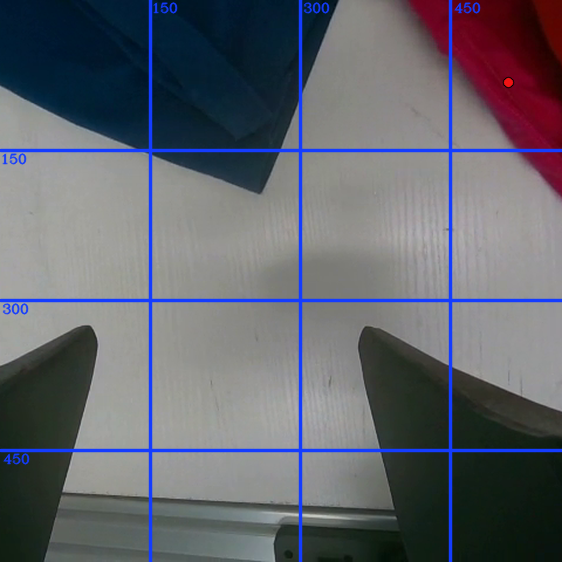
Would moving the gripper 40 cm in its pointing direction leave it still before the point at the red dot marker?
No.
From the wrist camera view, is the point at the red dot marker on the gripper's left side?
No.
